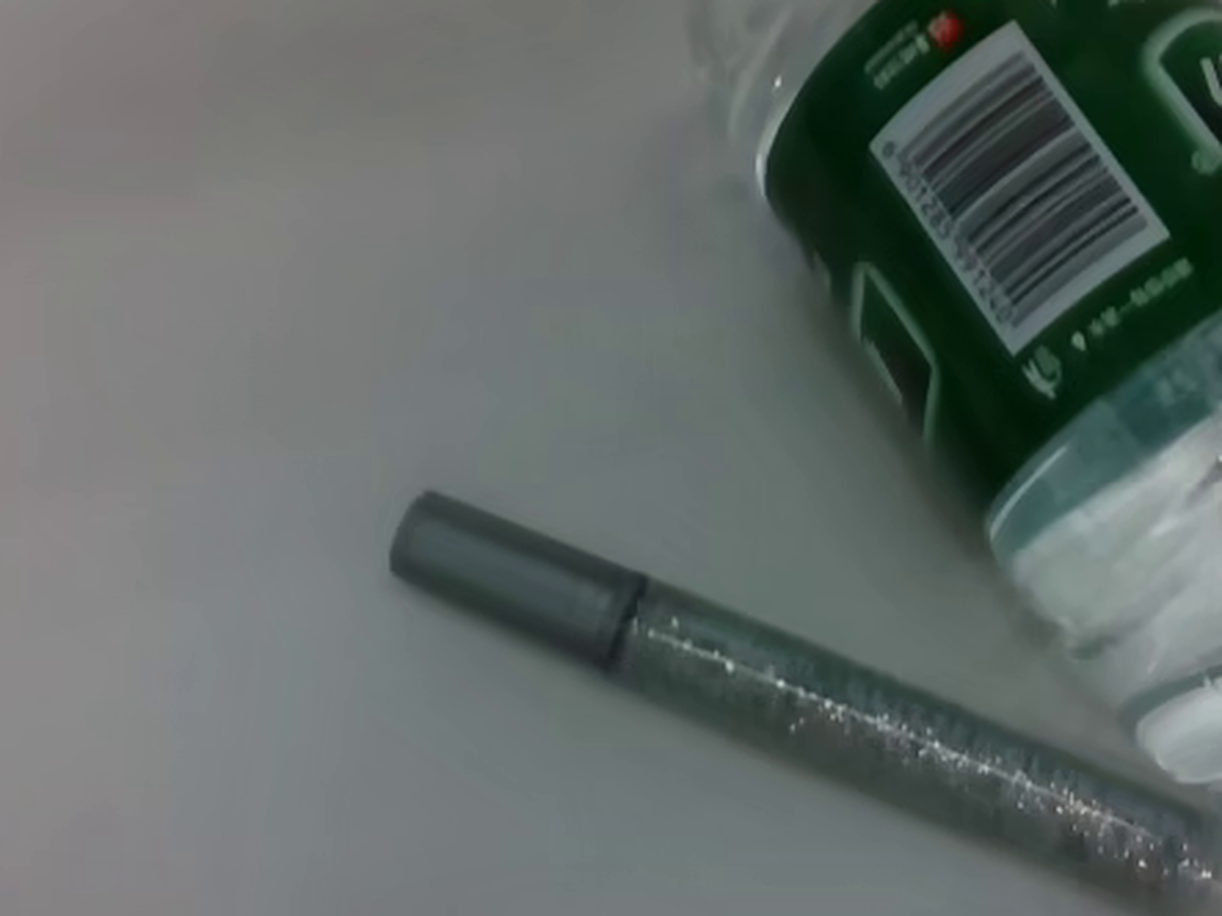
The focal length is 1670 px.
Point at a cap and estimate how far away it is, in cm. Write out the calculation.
Position in the image: (500, 572)
Edges: (397, 532), (627, 624)
Span in pixels = √((627 − 397)² + (624 − 532)²) = 248 px
Physical span ≈ 3.3 cm
Depth = focal length × physical span / span in pixels = 1670 × 3.3 / 248 = 22.2 cm
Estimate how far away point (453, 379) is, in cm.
23.3
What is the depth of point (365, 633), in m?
0.221
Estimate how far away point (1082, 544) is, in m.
0.188
